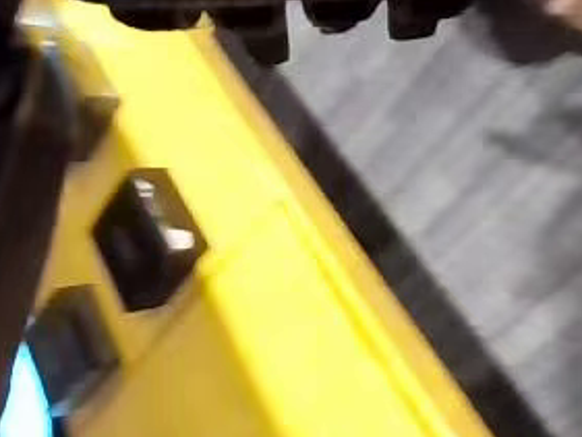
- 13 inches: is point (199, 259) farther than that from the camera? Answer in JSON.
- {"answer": true}
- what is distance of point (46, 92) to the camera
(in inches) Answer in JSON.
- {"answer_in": 2.3}
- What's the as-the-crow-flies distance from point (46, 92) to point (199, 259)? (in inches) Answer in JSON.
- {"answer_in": 23.7}
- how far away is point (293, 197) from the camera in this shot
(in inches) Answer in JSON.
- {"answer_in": 23.2}
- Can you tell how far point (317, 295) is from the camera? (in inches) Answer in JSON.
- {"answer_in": 22.8}
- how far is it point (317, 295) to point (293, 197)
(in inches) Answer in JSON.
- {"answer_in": 3.5}
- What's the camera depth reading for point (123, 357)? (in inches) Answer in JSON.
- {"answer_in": 27.0}
